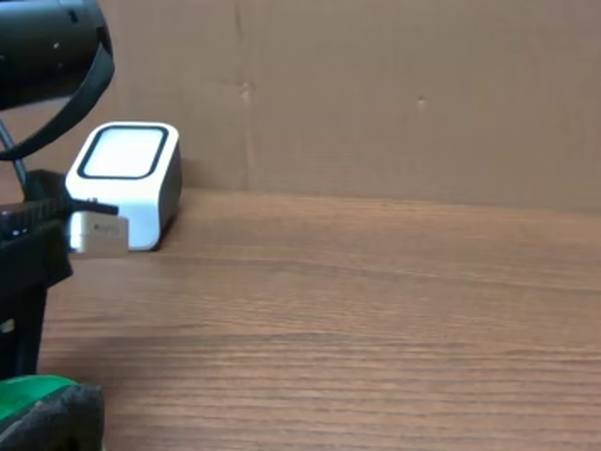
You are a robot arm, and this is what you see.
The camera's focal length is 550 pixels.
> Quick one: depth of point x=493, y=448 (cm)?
30.9cm.
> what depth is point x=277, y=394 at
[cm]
35.7cm.
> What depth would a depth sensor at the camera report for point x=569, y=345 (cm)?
38.7cm.
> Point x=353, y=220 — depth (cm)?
58.0cm.
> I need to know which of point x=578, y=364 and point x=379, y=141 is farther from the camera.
Point x=379, y=141.
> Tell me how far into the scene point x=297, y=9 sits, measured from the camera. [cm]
55.7cm.
